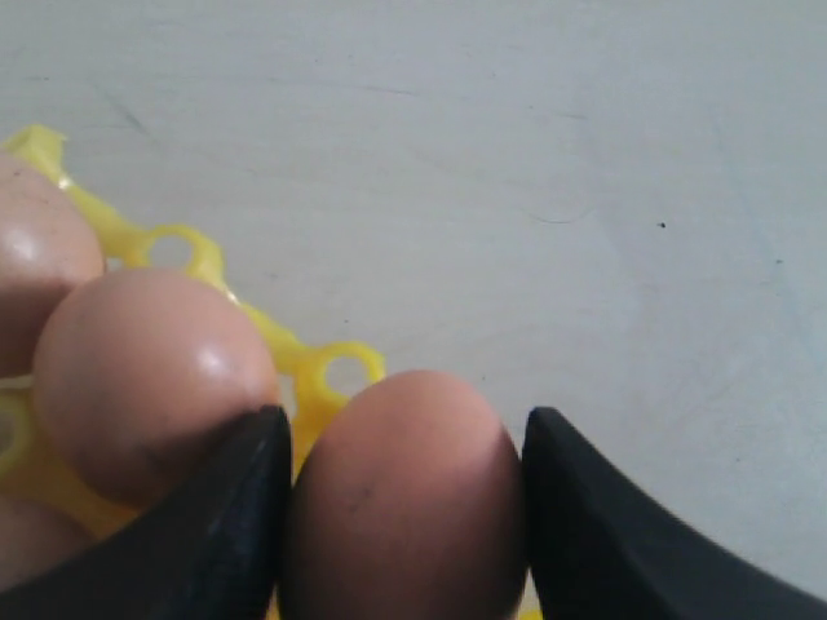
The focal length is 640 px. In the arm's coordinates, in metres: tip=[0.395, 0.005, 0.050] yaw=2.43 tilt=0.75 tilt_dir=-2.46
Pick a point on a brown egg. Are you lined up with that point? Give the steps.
Brown egg: pixel (402, 505)
Spot straight below the gripper: (407, 450)
Error right in the image ≈ -0.005 m
Error up in the image ≈ -0.011 m
Image right, in the arm's axes = (cos(yaw), sin(yaw)) = (cos(2.43), sin(2.43)) = (-0.757, 0.653)
Image up, in the arm's axes = (-sin(yaw), cos(yaw)) = (-0.653, -0.757)
Move = error right × image right + error up × image up = -0.005 × (-0.757, 0.653) + (-0.011) × (-0.653, -0.757) = (0.011, 0.005) m
Goal = tip + move = (0.395, 0.005) + (0.011, 0.005) = (0.406, 0.010) m
Length of the move = √(0.011² + 0.005²) = 0.012 m
Lined up (within 0.02 m)? 0.012 < 0.02, so yes
